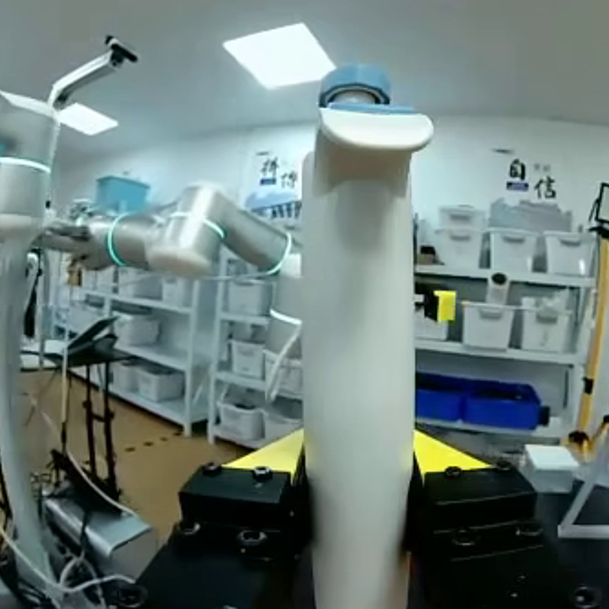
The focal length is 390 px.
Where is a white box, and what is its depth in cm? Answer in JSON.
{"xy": [485, 322], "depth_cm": 192.9}
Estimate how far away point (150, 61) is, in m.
2.109
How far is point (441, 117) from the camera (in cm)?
269.2
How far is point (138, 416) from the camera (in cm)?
266.7
